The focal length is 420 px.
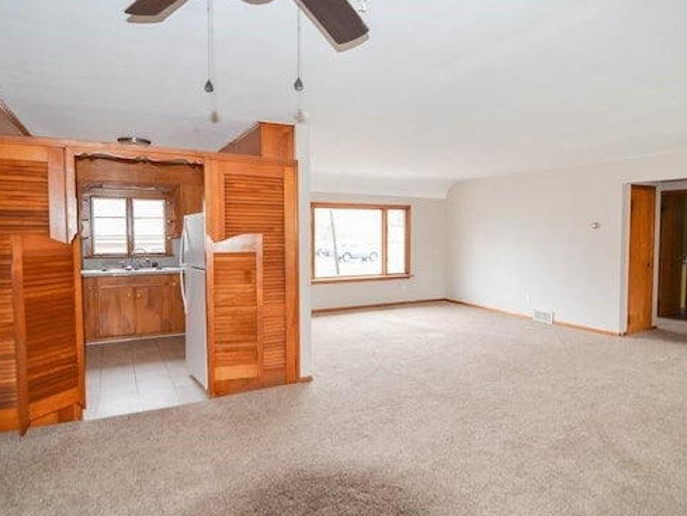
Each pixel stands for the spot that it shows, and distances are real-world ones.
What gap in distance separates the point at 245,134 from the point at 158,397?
2594 mm

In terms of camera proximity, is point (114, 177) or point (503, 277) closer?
point (114, 177)

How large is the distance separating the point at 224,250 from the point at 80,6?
2042mm

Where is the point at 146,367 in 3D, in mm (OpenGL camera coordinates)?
(-2092, -1161, -4529)

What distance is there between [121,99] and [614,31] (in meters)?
3.23

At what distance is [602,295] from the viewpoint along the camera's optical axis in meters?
5.92

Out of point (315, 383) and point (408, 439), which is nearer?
point (408, 439)

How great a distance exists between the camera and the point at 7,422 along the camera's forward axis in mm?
3015

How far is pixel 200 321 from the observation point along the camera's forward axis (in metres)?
3.82

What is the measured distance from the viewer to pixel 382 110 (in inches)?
134

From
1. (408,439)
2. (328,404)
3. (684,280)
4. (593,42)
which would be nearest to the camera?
(593,42)

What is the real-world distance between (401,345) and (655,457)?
9.69ft

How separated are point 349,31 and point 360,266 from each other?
6522 mm

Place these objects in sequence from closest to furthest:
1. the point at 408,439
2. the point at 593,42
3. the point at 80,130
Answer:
1. the point at 593,42
2. the point at 408,439
3. the point at 80,130

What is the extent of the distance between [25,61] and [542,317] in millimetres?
6864

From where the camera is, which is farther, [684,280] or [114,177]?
[684,280]

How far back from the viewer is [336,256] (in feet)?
25.6

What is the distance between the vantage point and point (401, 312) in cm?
754

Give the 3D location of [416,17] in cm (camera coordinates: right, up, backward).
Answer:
(34, 112, -195)

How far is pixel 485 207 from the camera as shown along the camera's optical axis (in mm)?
7704

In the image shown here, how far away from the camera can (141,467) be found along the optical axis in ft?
8.51

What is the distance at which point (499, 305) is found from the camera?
755 cm

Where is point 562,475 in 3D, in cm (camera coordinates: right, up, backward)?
(128, -127, -252)
